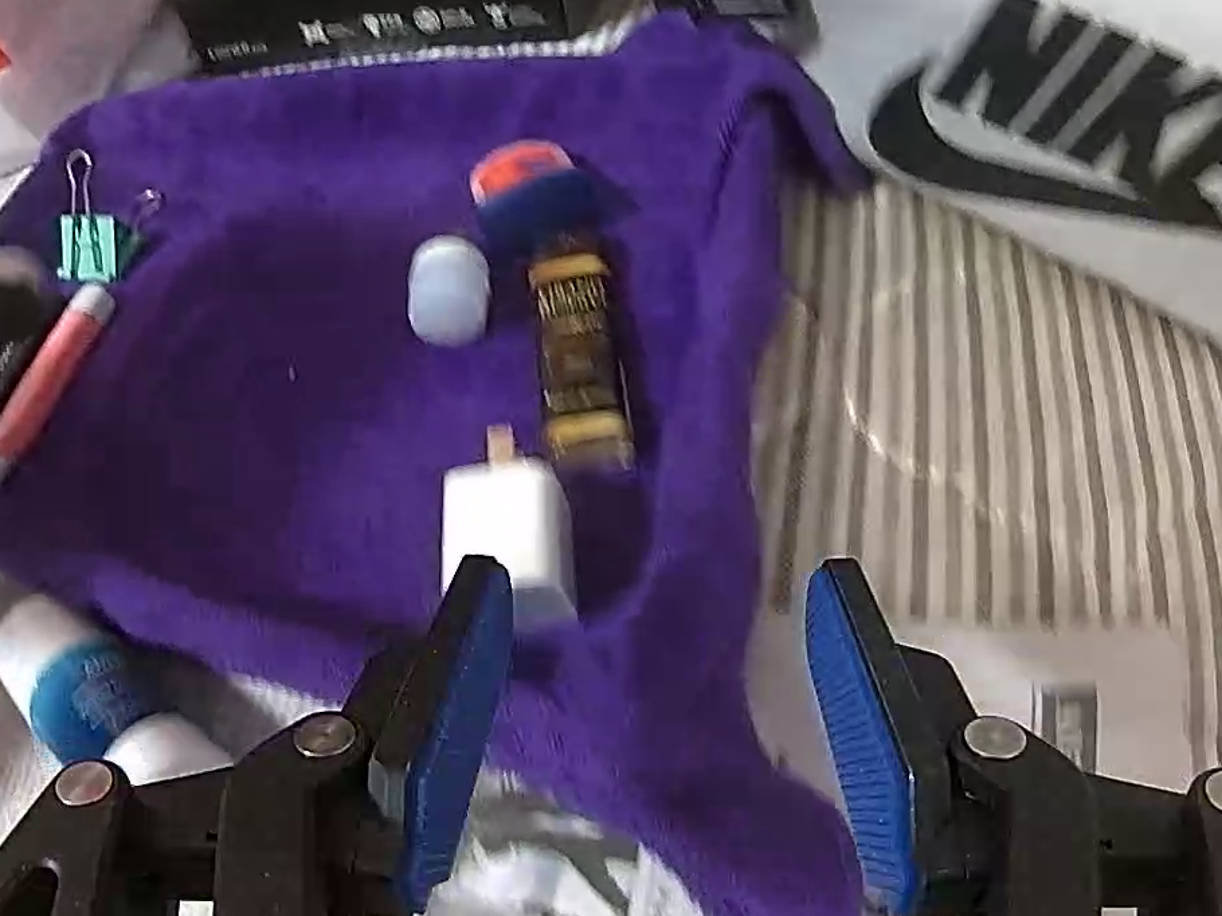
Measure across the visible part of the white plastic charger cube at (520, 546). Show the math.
Actual size: about 2.9 cm
Edges: (441, 550), (572, 544)
Apparent size = sqrt((572 - 441)^2 + (550 - 544)^2) = 131 px
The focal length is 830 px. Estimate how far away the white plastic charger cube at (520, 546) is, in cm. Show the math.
Distance from the camera = focal length * actual size / apparent size = 830 * 2.9 / 131 = 18.4 cm
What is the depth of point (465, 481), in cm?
18.0
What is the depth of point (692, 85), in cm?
25.3
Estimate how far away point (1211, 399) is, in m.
0.202
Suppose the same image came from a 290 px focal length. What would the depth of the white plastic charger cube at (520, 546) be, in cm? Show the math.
Distance from the camera = focal length * actual size / apparent size = 290 * 2.9 / 131 = 6.4 cm
